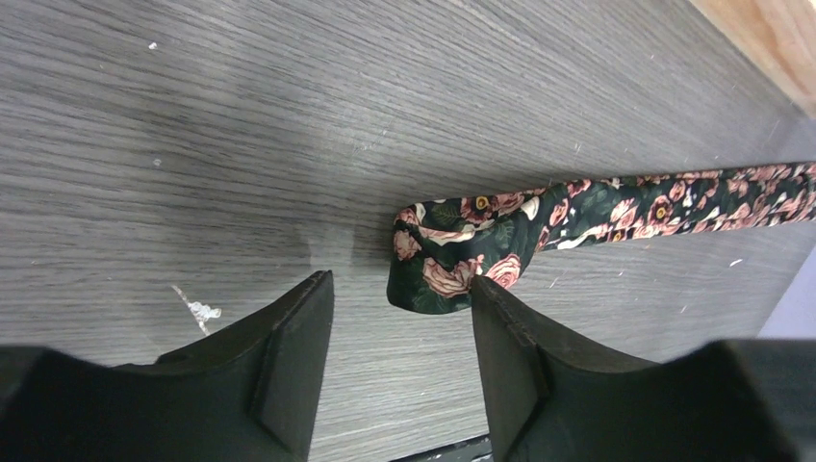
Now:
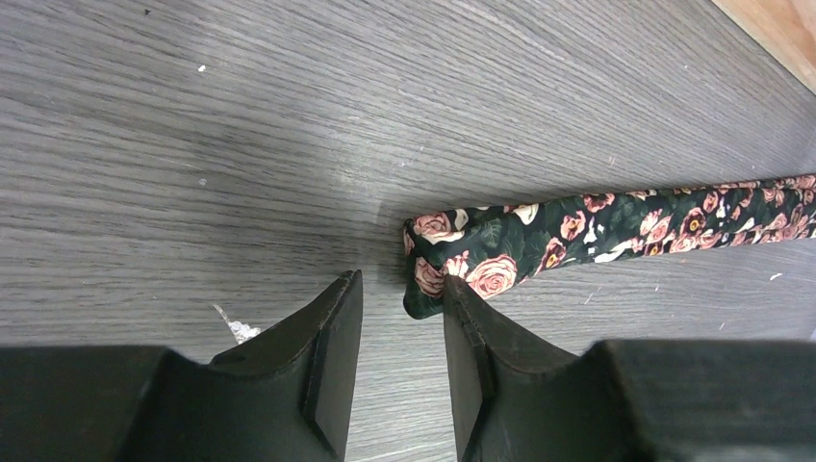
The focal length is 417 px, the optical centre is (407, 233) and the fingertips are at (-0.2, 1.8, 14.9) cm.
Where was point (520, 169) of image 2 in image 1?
[484, 155]
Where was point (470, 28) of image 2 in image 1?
[433, 11]
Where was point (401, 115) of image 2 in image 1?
[363, 99]
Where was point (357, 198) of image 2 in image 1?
[319, 181]
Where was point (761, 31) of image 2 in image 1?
[726, 23]
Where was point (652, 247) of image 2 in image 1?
[616, 233]
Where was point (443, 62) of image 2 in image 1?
[406, 45]
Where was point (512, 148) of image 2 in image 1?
[477, 134]
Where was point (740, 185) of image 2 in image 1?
[703, 174]
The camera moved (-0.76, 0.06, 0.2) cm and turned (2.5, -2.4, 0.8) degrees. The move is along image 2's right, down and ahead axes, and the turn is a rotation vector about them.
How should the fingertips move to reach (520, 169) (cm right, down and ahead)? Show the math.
In image 1: (484, 155)
Lens distortion: small
Without the rotation = (484, 155) rotated by (-2.5, 2.4, -0.8) degrees = (501, 172)
Shift in x = 501 - 520 = -19 px
Pixels from centre = 501 - 407 = 94 px
Depth = (focal length × move right - pixels from centre × move ahead) / shift = (417 × (-0.76) - 94 × 0.2) / (-19) = (-316.92 - 18.8) / (-19) = -335.72 / (-19) = 17.7 cm
Right of the camera = (x - centre x) × depth / focal length = (520 - 407) × 17.7 / 417 = 4.8 cm
Down from the camera = (y - centre y) × depth / focal length = (169 - 233) × 17.7 / 417 = -2.7 cm
From the fingertips = (right, down, depth) - fingertips = (4.8, -2.7, 17.7) - (-0.2, 1.8, 14.9) = (5.0, -4.5, 2.8) cm
Would the fingertips close on that exact spot? no
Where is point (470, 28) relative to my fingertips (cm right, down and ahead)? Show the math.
In image 1: (433, 11)
Lens distortion: small
Without the rotation = (433, 11) rotated by (-2.5, 2.4, -0.8) degrees = (447, 33)
Shift in x = 447 - 470 = -23 px
Pixels from centre = 447 - 407 = 40 px
Depth = (focal length × move right - pixels from centre × move ahead) / shift = (417 × (-0.76) - 40 × 0.2) / (-23) = (-316.92 - 8) / (-23) = -324.92 / (-23) = 14.1 cm
Right of the camera = (x - centre x) × depth / focal length = (470 - 407) × 14.1 / 417 = 2.1 cm
Down from the camera = (y - centre y) × depth / focal length = (28 - 233) × 14.1 / 417 = -6.9 cm
From the fingertips = (right, down, depth) - fingertips = (2.1, -6.9, 14.1) - (-0.2, 1.8, 14.9) = (2.3, -8.7, -0.8) cm
Would the fingertips close on that exact spot? no
